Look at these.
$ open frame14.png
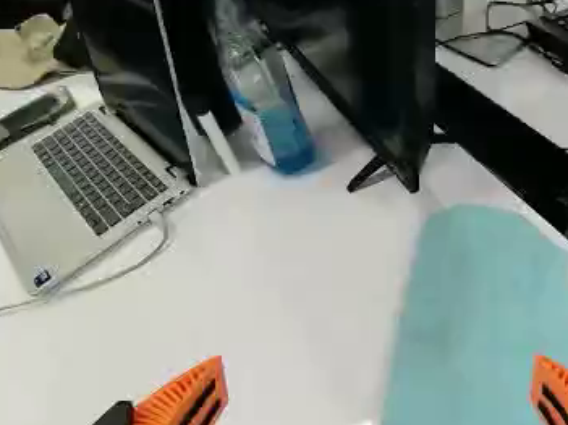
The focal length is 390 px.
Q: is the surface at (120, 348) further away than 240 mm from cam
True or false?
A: True.
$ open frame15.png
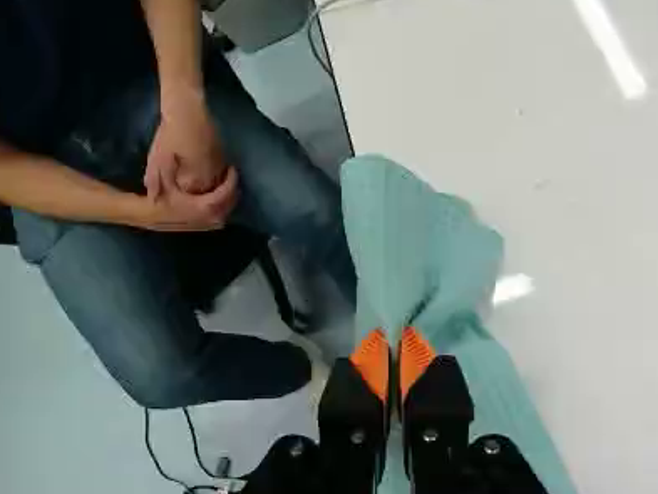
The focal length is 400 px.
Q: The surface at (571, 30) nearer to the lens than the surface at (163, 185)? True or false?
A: True.
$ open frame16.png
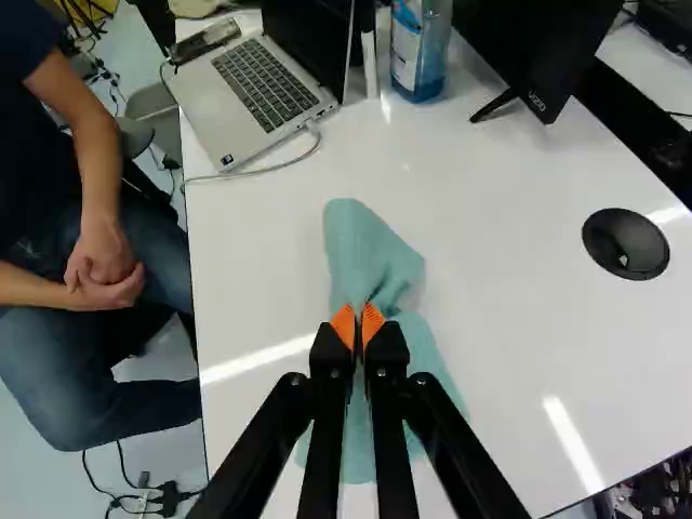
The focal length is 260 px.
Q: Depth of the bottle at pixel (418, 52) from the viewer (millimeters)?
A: About 341 mm.
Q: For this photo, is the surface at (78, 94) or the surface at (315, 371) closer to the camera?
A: Going with the surface at (315, 371).
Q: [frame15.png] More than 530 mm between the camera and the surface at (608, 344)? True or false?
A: False.
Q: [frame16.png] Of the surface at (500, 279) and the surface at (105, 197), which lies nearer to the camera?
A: The surface at (500, 279) is closest.
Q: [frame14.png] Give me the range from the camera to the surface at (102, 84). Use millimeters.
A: Looks like 724 mm.
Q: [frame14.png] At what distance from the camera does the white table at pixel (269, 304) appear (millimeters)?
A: Close to 408 mm.
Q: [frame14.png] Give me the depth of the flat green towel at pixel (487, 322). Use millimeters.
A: Approximately 301 mm.
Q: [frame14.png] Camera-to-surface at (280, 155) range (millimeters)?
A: 510 mm.
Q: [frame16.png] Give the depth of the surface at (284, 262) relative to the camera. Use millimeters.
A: The surface at (284, 262) sits about 328 mm away.
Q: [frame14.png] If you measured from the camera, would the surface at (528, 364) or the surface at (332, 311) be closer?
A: That's the surface at (528, 364).
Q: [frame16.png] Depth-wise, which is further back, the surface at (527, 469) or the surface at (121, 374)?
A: My answer is the surface at (121, 374).
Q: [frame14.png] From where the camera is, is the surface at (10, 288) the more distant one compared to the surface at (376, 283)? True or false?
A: True.
